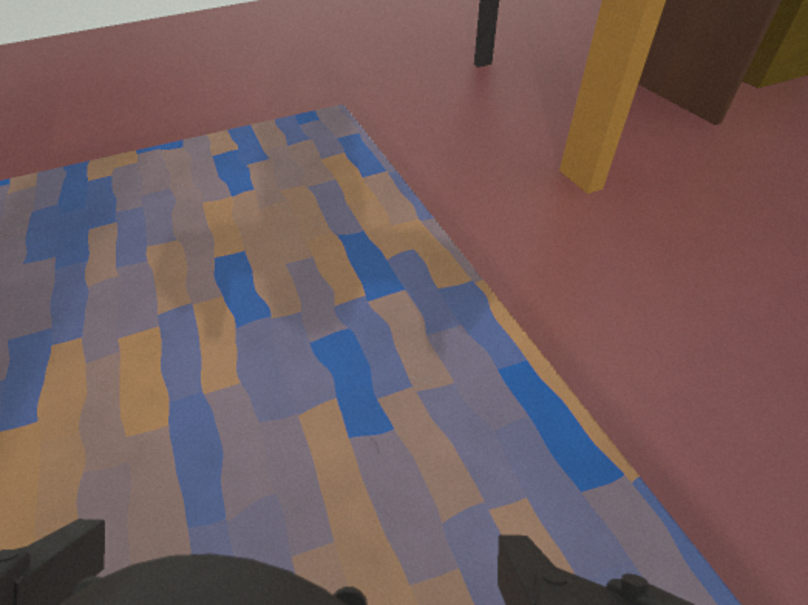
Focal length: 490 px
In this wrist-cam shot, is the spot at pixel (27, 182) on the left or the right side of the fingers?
left
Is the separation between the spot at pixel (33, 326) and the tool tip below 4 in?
no
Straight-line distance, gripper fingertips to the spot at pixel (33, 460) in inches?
5.9 in
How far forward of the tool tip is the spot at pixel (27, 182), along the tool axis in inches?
9.0 in
